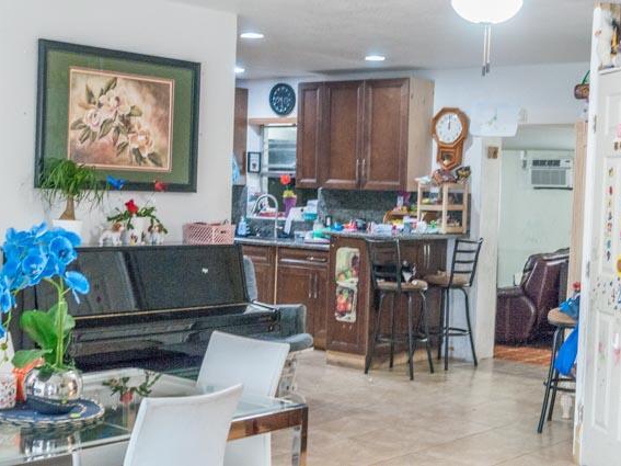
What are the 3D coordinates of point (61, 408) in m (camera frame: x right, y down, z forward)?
(-0.74, 0.52, 3.02)

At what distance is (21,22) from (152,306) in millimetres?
1559

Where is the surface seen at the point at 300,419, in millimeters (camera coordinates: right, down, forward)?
(-32, 611, 3326)

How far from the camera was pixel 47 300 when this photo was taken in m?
4.73

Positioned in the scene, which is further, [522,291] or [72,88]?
[522,291]

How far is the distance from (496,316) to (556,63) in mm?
2434

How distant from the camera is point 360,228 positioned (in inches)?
340

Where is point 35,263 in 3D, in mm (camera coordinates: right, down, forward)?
(-777, 87, 2869)

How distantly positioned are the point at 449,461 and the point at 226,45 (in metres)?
2.73

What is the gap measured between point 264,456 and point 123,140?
8.15ft

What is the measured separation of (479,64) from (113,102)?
3.46 metres

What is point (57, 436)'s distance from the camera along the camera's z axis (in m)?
2.84

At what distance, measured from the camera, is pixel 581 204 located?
5.94 meters

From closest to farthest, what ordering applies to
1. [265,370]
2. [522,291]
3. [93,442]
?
1. [93,442]
2. [265,370]
3. [522,291]

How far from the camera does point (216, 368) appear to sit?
3.82 m

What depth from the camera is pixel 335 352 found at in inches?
308

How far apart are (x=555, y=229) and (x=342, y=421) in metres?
6.38

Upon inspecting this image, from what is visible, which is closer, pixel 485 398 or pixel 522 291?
pixel 485 398

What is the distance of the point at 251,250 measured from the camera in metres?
8.57

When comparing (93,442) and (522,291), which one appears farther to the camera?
(522,291)

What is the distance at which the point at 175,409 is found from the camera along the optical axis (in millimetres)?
2704

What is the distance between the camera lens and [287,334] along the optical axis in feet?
20.0

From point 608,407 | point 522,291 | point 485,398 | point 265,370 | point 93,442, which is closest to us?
point 93,442
